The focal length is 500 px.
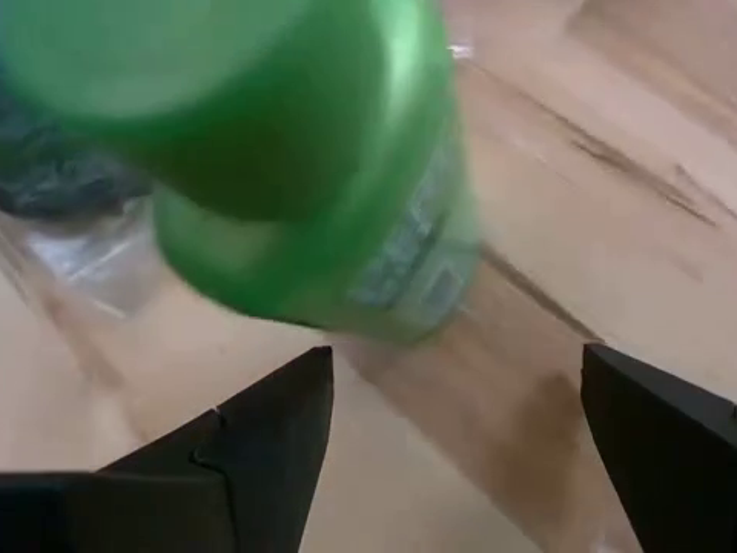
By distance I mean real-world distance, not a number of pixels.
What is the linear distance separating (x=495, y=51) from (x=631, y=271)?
0.236 ft

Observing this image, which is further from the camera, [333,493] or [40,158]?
[40,158]

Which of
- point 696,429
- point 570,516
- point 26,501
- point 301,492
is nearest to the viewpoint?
point 26,501

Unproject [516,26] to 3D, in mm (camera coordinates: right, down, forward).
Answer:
(42, -71, 138)

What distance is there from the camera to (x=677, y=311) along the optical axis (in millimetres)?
115

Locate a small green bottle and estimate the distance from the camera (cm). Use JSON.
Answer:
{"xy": [301, 169], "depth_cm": 4.5}

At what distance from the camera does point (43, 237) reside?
166 millimetres

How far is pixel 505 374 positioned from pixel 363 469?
4.4cm

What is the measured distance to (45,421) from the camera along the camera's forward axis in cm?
15.5

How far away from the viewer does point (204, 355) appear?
0.146 m

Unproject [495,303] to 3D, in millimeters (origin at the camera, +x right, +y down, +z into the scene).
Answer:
(33, 7, 127)

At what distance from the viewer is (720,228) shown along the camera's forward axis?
11.5 centimetres

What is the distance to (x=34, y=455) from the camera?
0.154 m

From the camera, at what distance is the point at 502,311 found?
0.414ft

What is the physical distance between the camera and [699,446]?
0.210 ft

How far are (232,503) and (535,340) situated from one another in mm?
86

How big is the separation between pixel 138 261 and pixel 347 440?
0.082 m

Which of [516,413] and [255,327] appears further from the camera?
[255,327]
